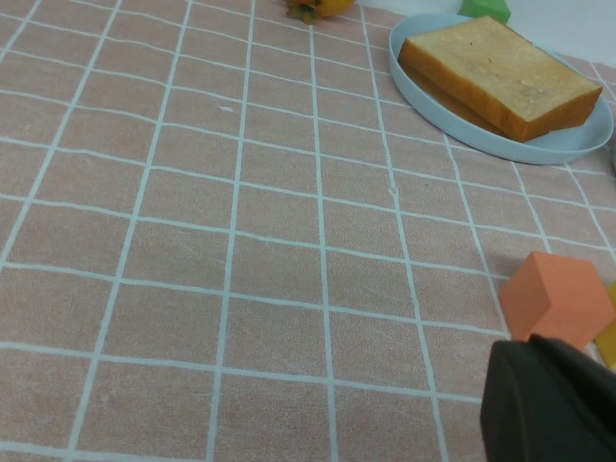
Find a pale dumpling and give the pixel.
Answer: no pale dumpling in view
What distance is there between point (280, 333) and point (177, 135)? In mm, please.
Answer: 150 millimeters
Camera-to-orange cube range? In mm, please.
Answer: 278 millimeters
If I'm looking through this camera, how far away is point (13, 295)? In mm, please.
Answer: 238 millimeters
